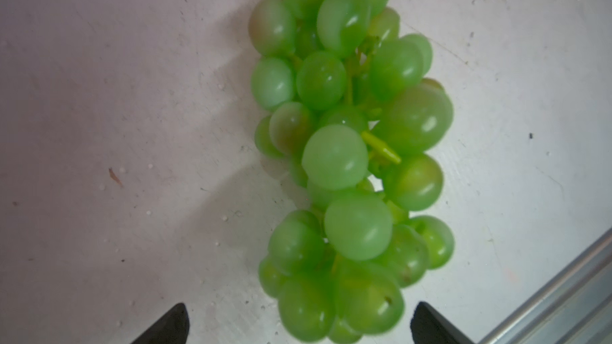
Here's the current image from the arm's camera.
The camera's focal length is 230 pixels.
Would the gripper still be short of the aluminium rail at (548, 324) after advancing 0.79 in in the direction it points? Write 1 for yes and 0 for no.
1
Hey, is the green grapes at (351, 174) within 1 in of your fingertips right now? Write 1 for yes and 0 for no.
0
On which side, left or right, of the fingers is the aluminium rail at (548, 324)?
right
